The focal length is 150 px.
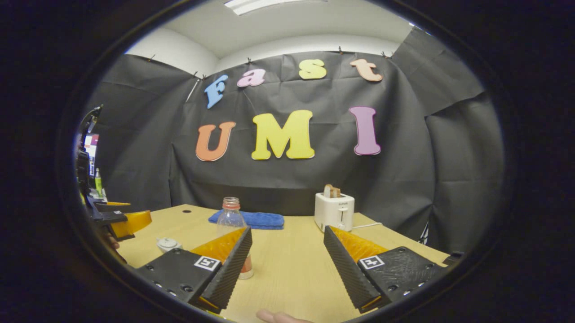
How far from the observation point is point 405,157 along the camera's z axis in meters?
0.63

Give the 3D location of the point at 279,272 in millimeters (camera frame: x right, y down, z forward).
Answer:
(-14, 256, 271)

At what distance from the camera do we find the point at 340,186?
738 mm

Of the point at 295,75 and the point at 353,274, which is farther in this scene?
the point at 295,75

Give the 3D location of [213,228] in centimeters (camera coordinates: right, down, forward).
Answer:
(-30.3, 25.3, 53.8)

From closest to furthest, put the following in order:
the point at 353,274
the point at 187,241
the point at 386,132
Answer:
1. the point at 353,274
2. the point at 187,241
3. the point at 386,132

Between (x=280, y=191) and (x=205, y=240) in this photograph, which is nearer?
(x=205, y=240)

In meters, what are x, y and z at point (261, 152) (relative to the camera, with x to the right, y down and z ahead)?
(-0.135, -0.147, 0.820)

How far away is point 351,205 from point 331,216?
0.297 ft

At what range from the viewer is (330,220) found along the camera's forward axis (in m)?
0.49

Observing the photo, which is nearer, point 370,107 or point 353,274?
point 353,274

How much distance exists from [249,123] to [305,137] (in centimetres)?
37.0

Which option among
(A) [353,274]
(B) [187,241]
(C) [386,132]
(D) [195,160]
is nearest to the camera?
(A) [353,274]

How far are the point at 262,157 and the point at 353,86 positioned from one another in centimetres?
77.8

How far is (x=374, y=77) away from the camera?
661mm

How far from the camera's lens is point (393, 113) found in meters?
0.65

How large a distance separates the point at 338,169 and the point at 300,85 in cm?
66.0

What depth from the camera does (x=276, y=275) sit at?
25.9 cm

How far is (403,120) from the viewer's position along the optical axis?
2.045 ft

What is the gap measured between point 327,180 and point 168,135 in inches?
48.88

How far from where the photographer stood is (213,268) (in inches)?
2.41

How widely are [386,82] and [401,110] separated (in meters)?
0.26

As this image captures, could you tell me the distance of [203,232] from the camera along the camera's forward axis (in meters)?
0.47
